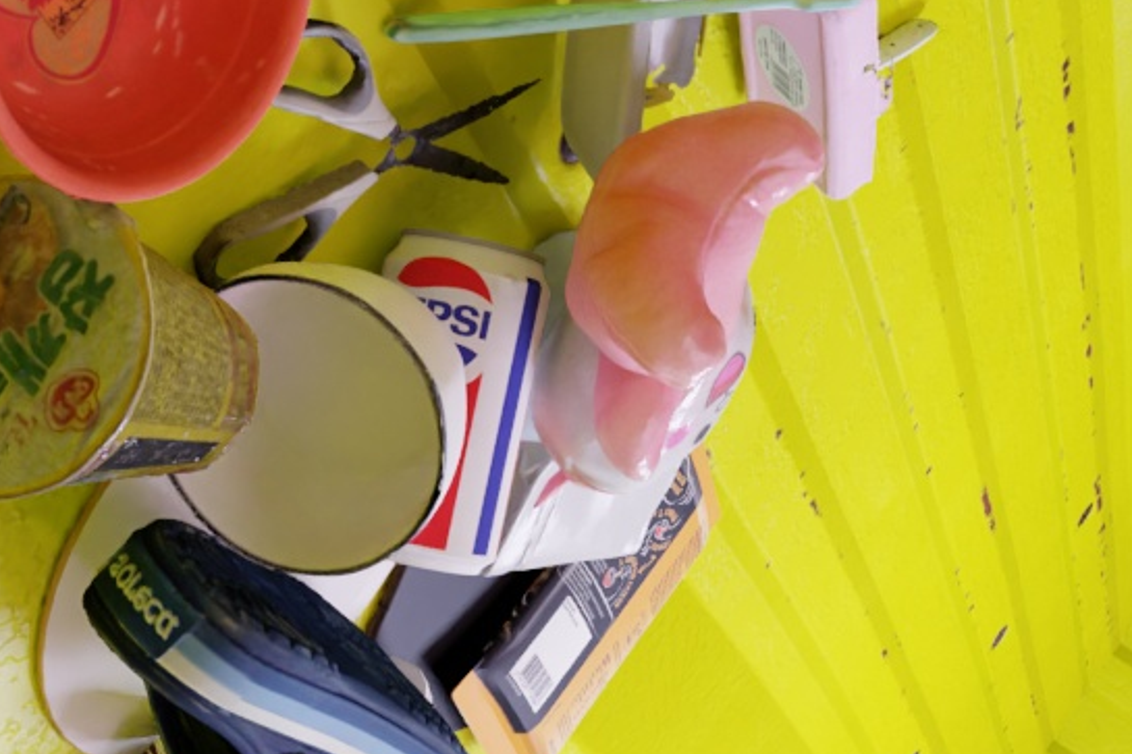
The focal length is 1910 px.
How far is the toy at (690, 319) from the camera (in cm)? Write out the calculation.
Edge pixels: (752, 101), (585, 485)
Physical size ≈ 17.4 cm
Size in pixels = √((752 - 585)² + (485 - 101)²) = 419 px
Depth = focal length · physical size / size in pixels = 1910 · 17.4 / 419 = 79.3 cm
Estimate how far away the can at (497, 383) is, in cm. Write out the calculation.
Edge pixels: (452, 234), (473, 574)
Physical size ≈ 14.0 cm
Size in pixels = √((473 - 452)² + (574 - 234)²) = 341 px
Depth = focal length · physical size / size in pixels = 1910 · 14.0 / 341 = 78.4 cm
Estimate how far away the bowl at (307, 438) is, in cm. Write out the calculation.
Edge pixels: (317, 263), (317, 574)
Physical size ≈ 11.6 cm
Size in pixels = 574 - 263 = 311 px
Depth = focal length · physical size / size in pixels = 1910 · 11.6 / 311 = 71.2 cm
